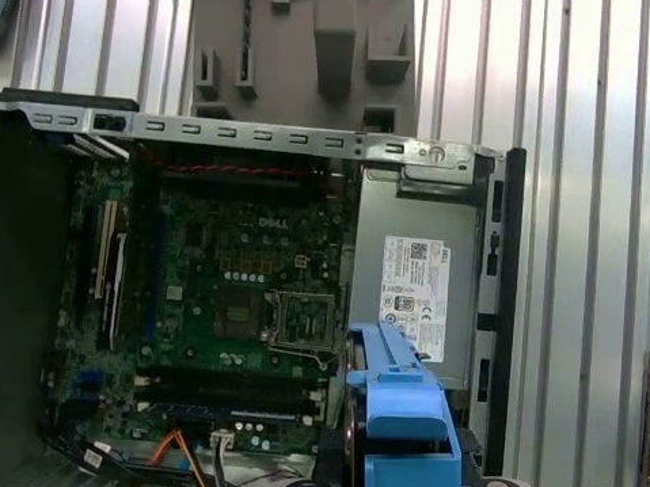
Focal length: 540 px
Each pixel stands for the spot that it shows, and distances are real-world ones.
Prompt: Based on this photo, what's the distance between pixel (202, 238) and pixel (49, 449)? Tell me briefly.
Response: From pixel (202, 238) to pixel (49, 449) it is 23.1 cm.

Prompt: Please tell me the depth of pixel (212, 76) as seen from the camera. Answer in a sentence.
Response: From the viewpoint of this photo, pixel (212, 76) is 48.7 cm away.

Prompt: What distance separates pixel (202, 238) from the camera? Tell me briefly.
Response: The camera is separated from pixel (202, 238) by 48.7 cm.

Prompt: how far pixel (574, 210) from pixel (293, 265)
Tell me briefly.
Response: distance from pixel (574, 210) to pixel (293, 265) is roughly 27.2 cm

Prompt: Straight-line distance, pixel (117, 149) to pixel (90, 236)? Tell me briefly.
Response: As the crow flies, pixel (117, 149) to pixel (90, 236) is 8.3 cm.

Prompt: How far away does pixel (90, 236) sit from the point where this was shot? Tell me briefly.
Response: Pixel (90, 236) sits 48.7 cm from the camera.

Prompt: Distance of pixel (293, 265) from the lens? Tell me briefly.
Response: The distance between the lens and pixel (293, 265) is 48.2 cm.

